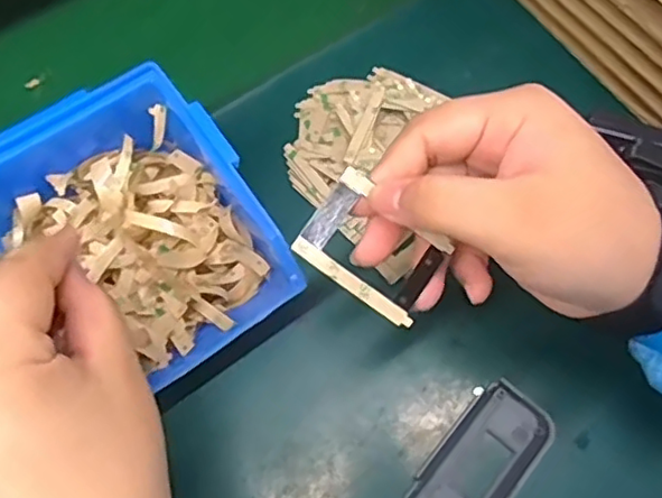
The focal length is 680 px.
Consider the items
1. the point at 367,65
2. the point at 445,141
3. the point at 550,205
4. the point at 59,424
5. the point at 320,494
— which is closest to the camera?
the point at 59,424

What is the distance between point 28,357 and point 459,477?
198 millimetres

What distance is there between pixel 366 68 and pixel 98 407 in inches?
10.24

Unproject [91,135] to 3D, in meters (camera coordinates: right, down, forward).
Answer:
(-0.119, -0.057, 0.340)

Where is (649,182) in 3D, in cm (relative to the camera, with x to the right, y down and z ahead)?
(12.5, -2.6, 26.2)

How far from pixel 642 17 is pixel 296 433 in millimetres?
272

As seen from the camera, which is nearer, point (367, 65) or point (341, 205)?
point (341, 205)

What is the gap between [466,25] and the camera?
402 millimetres

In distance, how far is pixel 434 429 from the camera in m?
0.325

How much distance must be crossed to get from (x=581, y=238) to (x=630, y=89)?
18.4 centimetres

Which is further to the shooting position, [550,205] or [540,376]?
[540,376]

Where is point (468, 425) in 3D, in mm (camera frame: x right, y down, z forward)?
(65, 83, 324)

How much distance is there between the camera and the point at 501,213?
233 mm

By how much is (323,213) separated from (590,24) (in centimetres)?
21.4

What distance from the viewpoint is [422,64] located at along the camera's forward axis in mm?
396

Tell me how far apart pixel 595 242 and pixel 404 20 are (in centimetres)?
22.4

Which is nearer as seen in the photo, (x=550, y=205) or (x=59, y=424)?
(x=59, y=424)

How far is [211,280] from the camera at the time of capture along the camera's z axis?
33.0 centimetres

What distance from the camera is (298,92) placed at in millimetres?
393

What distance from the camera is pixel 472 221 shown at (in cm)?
23.6

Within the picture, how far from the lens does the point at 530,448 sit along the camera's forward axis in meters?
0.318

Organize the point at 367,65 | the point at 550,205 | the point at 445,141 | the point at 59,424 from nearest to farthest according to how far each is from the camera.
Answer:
the point at 59,424 → the point at 550,205 → the point at 445,141 → the point at 367,65

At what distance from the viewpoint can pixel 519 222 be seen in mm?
233
